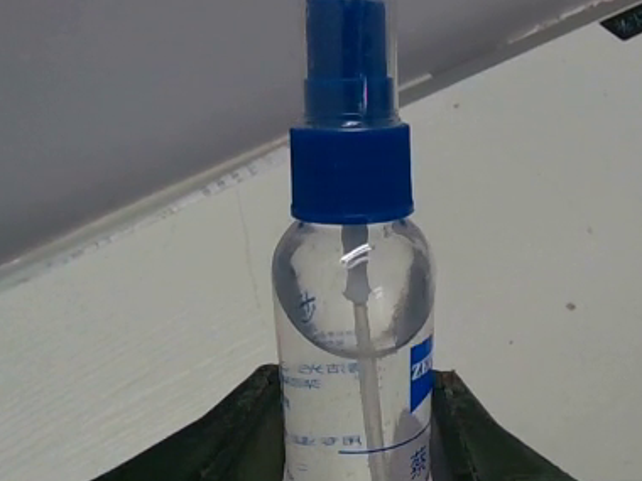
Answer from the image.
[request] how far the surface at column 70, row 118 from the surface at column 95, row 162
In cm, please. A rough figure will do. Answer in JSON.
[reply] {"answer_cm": 4}
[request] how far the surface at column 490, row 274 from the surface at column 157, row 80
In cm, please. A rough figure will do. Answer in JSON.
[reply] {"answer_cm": 25}
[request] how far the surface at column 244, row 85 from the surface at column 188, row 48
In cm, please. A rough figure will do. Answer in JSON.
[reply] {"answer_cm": 6}
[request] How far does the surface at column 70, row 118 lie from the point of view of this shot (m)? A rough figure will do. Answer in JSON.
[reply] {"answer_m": 0.43}
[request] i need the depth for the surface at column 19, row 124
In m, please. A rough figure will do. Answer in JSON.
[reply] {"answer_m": 0.41}
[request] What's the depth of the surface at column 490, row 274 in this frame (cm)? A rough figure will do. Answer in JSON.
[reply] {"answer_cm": 46}
